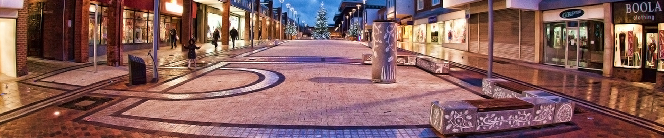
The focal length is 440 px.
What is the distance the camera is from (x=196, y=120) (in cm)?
659

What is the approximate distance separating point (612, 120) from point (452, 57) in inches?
637

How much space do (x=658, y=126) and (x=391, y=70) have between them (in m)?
5.73

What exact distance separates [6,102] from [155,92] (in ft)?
8.42

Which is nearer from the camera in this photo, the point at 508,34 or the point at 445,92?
the point at 445,92

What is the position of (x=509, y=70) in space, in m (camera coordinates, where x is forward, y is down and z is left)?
(16.20, 0.04, -6.53)

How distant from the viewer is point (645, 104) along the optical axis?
28.5 ft

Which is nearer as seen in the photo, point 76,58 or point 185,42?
point 76,58

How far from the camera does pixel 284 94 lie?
30.5 feet

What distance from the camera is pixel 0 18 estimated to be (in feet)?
37.0

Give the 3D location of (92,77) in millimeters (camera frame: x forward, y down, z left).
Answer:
(11773, 226, 6373)

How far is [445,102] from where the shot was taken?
596 centimetres

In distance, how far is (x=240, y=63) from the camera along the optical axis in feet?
56.9

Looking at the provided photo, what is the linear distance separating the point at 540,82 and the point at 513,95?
4.96m

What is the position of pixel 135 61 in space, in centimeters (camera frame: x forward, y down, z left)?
(1045, -17, 465)

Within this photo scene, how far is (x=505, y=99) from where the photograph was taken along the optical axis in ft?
21.3

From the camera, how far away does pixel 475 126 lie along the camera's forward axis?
5797 mm

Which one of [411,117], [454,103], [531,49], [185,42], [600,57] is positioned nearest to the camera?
[454,103]

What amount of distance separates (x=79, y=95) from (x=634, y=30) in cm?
1556

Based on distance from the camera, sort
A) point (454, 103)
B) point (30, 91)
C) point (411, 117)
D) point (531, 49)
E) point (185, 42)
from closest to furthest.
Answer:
point (454, 103) < point (411, 117) < point (30, 91) < point (531, 49) < point (185, 42)

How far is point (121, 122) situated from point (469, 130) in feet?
16.1

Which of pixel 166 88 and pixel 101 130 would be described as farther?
pixel 166 88

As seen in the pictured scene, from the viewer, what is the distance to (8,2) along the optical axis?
1109 centimetres
